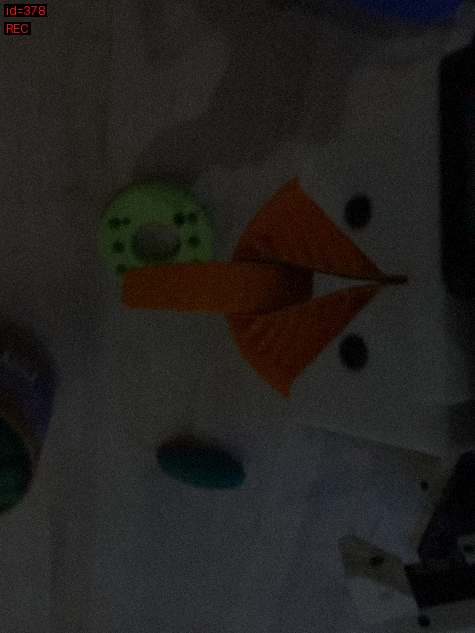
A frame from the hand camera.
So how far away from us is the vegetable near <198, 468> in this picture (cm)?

47cm from the camera.

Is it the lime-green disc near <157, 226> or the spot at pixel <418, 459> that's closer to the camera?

The lime-green disc near <157, 226>, by the look of it.

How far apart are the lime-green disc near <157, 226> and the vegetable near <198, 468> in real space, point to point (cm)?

That's roughly 24cm.

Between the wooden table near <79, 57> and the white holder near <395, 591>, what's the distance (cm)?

43cm or so.

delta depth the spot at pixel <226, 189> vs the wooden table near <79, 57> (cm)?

Around 5cm, I think.

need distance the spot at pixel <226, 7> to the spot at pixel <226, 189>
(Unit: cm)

About 12cm, straight-line.

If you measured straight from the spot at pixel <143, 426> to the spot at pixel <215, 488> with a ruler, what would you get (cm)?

About 9cm, straight-line.

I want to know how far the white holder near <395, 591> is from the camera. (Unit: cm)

Around 34cm.

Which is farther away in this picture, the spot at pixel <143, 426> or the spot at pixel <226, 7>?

the spot at pixel <143, 426>

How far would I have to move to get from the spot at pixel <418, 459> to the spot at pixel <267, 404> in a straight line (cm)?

About 19cm apart.

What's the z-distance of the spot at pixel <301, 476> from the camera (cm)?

Maybe 53cm.

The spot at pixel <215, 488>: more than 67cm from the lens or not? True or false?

False

